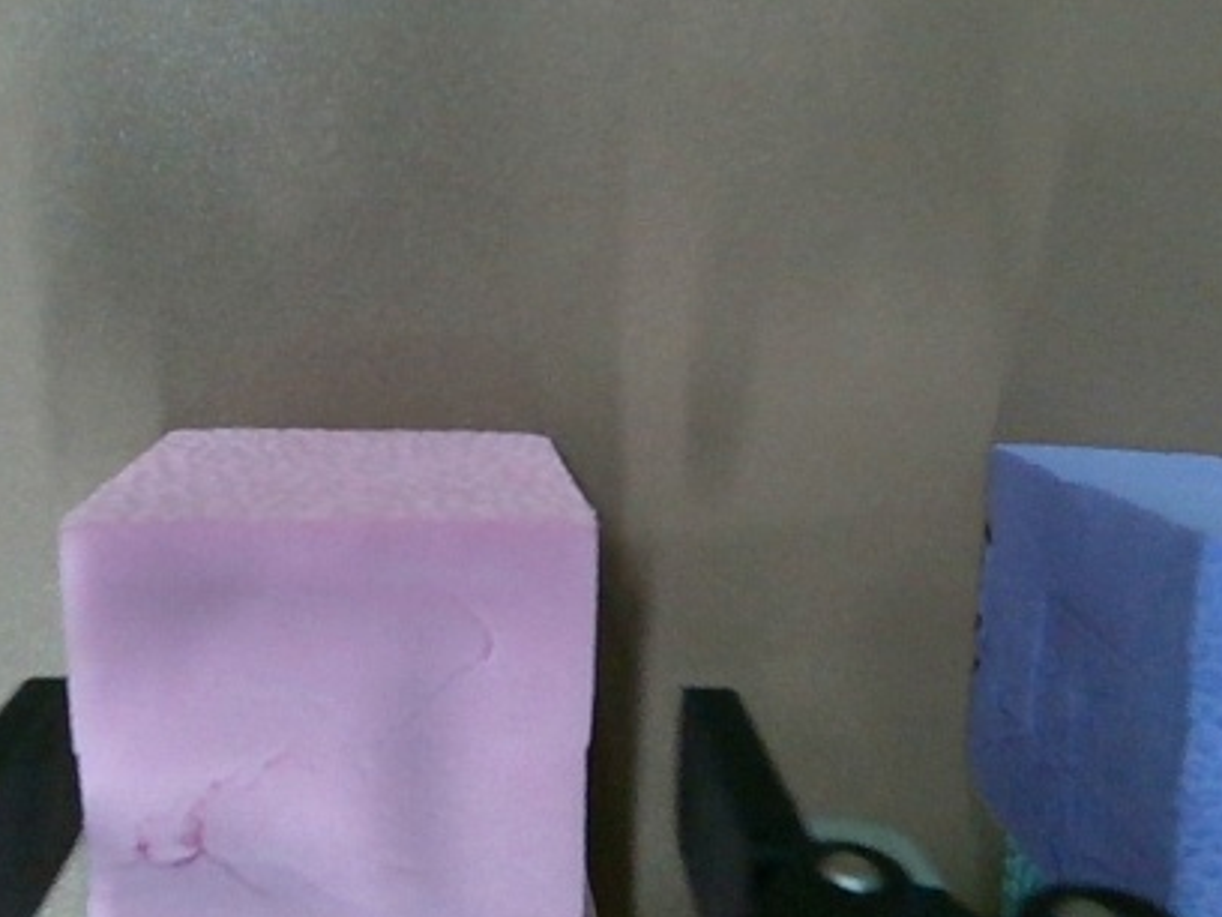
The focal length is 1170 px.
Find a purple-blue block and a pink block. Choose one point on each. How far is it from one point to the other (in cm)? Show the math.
Purple-blue block: at (1187, 684), depth ≈ 13.5 cm
Pink block: at (330, 630), depth ≈ 12.0 cm
Gap in the image plane ≈ 9.9 cm
Depth gap = 13.5 - 12.0 = 1.5 cm
Total distance = √(gap in the image plane² + depth gap²) = √(9.9² + 1.5²) = 10.0 cm
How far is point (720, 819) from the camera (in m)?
0.13
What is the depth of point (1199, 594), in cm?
13.4
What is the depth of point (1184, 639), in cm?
13.6
